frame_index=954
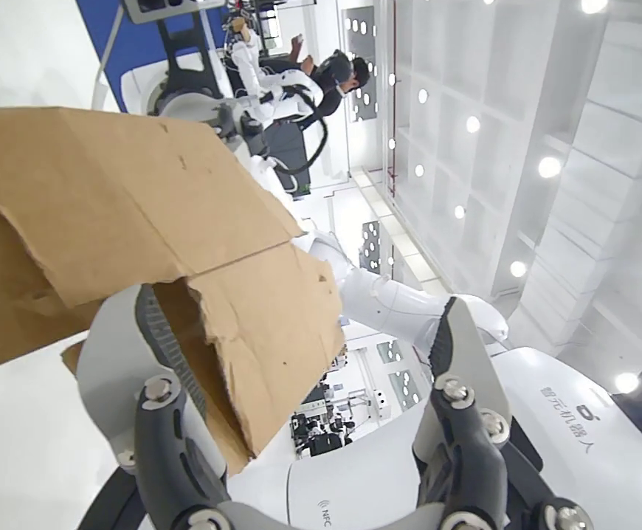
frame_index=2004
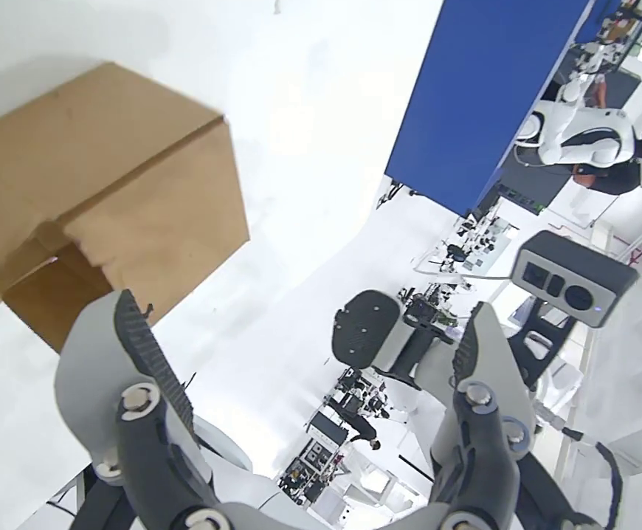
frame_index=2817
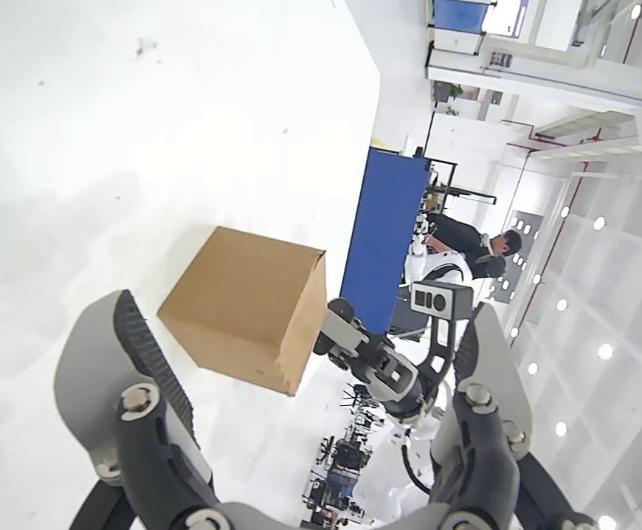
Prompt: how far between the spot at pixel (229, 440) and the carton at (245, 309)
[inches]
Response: 9.1 in

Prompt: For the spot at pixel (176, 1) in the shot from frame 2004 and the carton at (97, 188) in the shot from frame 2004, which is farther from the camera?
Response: The spot at pixel (176, 1) in the shot from frame 2004

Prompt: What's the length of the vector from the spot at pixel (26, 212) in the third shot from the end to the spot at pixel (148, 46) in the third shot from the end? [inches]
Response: 36.8 in

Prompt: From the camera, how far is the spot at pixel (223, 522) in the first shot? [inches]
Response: 2.2 in

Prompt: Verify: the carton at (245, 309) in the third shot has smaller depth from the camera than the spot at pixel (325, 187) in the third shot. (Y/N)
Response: Y

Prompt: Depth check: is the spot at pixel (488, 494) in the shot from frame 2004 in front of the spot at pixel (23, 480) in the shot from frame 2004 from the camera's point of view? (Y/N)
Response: Y

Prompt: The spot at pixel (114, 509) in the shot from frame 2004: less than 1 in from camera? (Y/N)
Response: N

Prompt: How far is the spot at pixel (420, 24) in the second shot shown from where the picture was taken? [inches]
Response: 16.9 in

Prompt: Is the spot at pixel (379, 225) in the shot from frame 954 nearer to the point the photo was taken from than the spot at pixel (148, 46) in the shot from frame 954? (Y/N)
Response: N

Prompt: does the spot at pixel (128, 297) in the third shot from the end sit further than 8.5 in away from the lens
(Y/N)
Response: N

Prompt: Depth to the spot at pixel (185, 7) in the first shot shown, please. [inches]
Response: 9.2 in

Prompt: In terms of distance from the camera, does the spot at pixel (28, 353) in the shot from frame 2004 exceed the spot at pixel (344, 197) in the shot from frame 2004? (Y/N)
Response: N

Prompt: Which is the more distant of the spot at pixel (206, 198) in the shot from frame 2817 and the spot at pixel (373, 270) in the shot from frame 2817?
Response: The spot at pixel (373, 270) in the shot from frame 2817

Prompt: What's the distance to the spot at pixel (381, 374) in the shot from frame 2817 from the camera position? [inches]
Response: 12.7 in

